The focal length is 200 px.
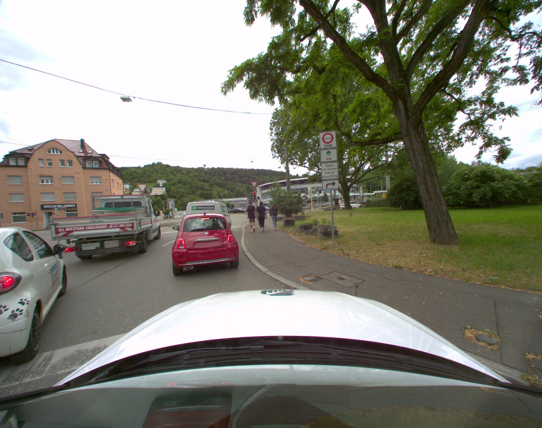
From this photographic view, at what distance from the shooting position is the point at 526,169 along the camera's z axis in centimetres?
1790

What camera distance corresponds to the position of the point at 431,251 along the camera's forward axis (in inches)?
202

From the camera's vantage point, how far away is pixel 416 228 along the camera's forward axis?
326 inches

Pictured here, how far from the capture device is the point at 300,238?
29.5 ft

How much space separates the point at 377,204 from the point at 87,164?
56699mm

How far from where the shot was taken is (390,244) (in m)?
6.22

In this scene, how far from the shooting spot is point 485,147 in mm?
7970

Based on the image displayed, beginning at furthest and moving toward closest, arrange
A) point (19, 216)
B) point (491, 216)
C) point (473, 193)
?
point (19, 216)
point (473, 193)
point (491, 216)

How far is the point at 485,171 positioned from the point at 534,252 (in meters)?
17.4

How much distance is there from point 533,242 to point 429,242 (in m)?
2.20

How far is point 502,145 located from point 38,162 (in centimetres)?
6126

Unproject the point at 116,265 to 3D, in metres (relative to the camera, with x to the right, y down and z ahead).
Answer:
(-4.90, 1.61, 6.28)

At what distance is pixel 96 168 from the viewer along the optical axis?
1643 inches

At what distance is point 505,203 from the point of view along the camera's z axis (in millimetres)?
19211

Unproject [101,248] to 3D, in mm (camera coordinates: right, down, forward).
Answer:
(-5610, 1132, 6578)

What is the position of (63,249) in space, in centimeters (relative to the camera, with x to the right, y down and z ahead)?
(-384, 66, 368)

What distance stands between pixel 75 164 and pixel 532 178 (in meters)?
66.1

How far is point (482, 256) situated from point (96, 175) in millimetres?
56429

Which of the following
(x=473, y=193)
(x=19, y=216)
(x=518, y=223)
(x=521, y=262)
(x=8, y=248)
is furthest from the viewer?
(x=19, y=216)

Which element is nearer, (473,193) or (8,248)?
(8,248)

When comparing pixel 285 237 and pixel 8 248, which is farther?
pixel 285 237

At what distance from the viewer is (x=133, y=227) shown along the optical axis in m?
6.72

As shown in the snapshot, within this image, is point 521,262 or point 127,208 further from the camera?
point 127,208
